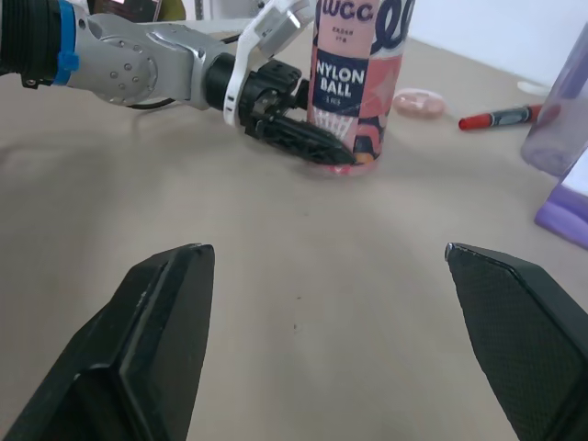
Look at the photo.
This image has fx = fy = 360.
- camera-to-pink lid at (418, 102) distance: 0.432 metres
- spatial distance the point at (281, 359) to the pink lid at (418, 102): 0.368 metres
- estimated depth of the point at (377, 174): 0.312 metres
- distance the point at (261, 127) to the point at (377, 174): 0.106 metres
